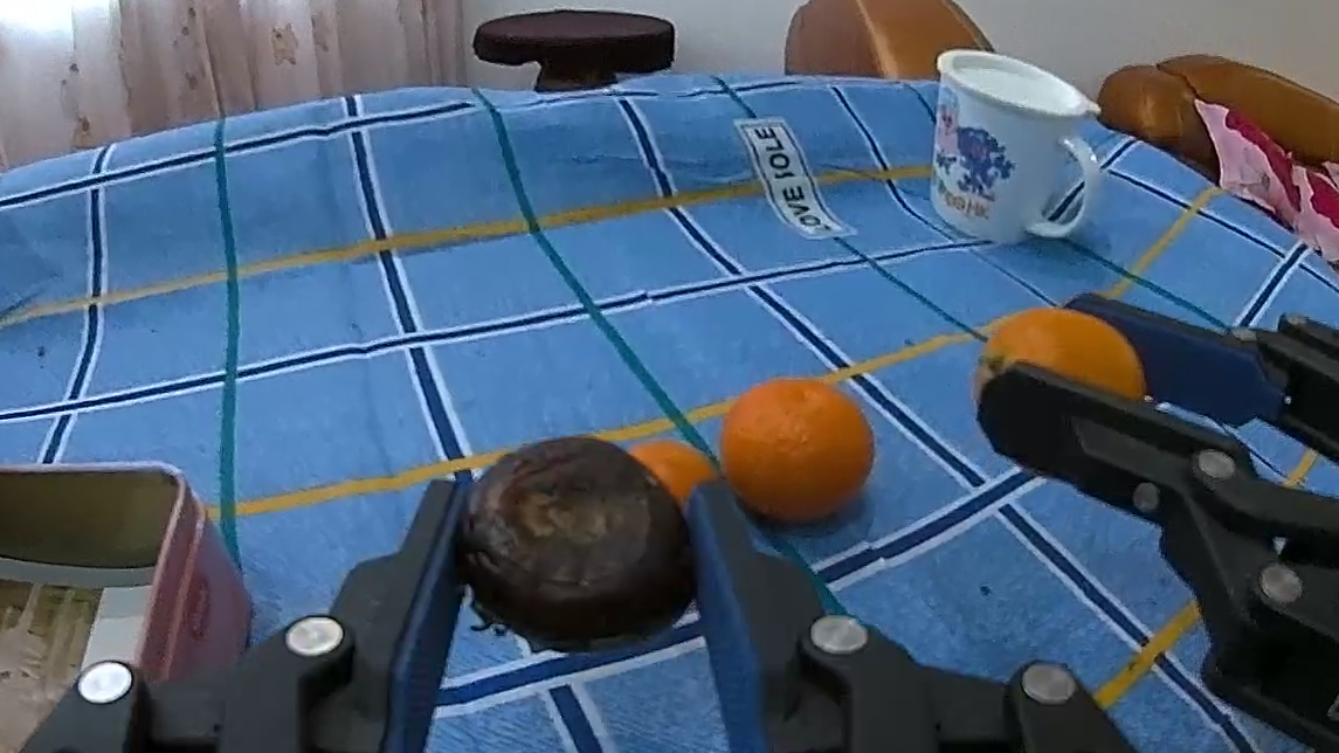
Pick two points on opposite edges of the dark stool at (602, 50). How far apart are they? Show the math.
Physical span ≈ 58.2 cm
Opposite edges: (474, 50), (673, 50)
Span in pixels = 673 - 474 = 199 px
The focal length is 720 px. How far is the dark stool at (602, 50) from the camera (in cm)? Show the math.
Depth = focal length · physical span / span in pixels = 720 · 58.2 / 199 = 210.6 cm
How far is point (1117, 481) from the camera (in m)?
0.091
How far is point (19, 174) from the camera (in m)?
0.325
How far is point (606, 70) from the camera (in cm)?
198.8
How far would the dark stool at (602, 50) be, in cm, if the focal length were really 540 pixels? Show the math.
Depth = focal length · physical span / span in pixels = 540 · 58.2 / 199 = 157.9 cm
